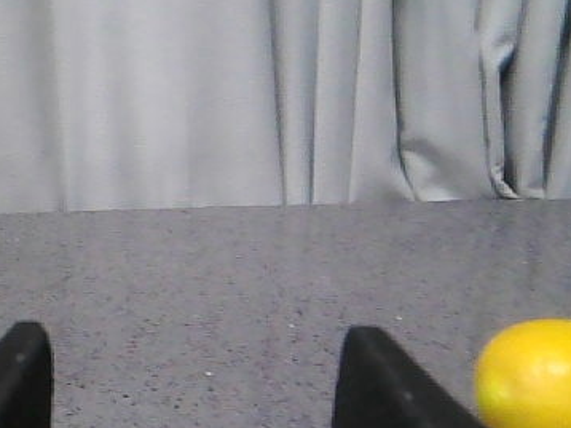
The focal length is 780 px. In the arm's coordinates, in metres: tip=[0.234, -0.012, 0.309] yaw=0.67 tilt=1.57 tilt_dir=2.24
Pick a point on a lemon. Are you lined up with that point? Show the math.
Lemon: at (565, 390)
Spot straight below the gripper: below the picture
Offset right in the picture ≈ 0.152 m
Offset up in the picture ≈ 0.178 m
Picture right, in the arm's axes = (cos(yaw), sin(yaw)) = (cos(0.67), sin(0.67)) = (0.784, 0.621)
Picture up, in the arm's axes = (-sin(yaw), cos(yaw)) = (-0.621, 0.784)
Move = offset right × picture right + offset up × picture up = 0.152 × (0.784, 0.621) + 0.178 × (-0.621, 0.784) = (0.009, 0.234) m
Target = tip + move = (0.234, -0.012) + (0.009, 0.234) = (0.243, 0.222) m
Distance to move = √(0.009² + 0.234²) = 0.234 m
Lined up (within 0.02 m)? 0.234 ≥ 0.02, so no
